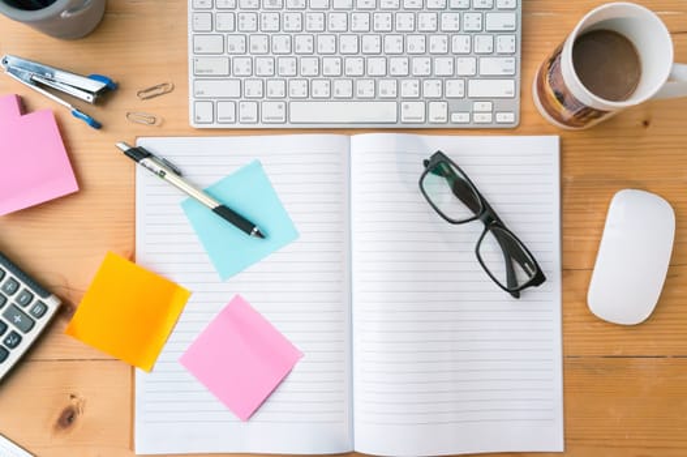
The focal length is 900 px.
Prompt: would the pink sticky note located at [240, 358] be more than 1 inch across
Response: yes

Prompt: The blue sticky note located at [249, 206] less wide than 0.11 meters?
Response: yes

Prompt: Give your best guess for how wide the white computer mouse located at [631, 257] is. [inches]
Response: approx. 2.3 inches

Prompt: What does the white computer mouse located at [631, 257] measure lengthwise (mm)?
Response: approx. 111 millimeters

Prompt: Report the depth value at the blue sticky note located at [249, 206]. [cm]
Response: approx. 76.3 centimeters

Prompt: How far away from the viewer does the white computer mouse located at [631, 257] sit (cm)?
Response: approx. 74.6 centimeters

